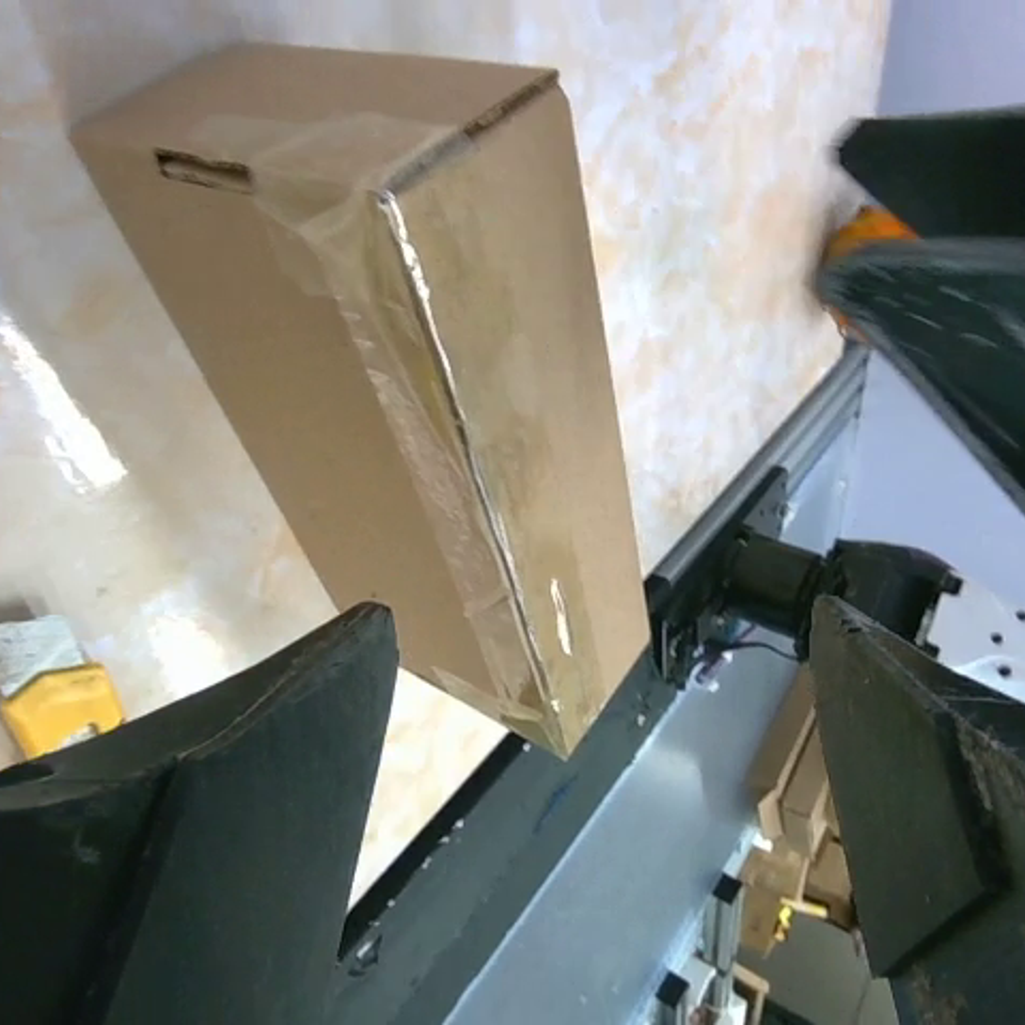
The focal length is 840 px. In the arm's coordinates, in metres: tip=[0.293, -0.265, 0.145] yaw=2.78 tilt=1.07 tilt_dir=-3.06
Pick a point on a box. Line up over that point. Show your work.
Box: at (353, 225)
Spot straight below the gripper: (163, 466)
Error right in the image: about -0.005 m (measured in the arm's xy plane; from this camera angle, the point appears right of the landing spot)
Error up in the image: about 0.066 m
Image right, in the arm's axes = (cos(yaw), sin(yaw)) = (cos(2.78), sin(2.78)) = (-0.935, 0.354)
Image up, in the arm's axes = (-sin(yaw), cos(yaw)) = (-0.354, -0.935)
Move = error right * image right + error up * image up = -0.005 * (-0.935, 0.354) + 0.066 * (-0.354, -0.935) = (-0.019, -0.063) m
Goal = tip + move = (0.293, -0.265) + (-0.019, -0.063) = (0.274, -0.328) m
Length of the move = sqrt((-0.019)^2 + (-0.063)^2) = 0.066 m
Lined up before the move (within 0.02 m)? 0.066 >= 0.02, so no
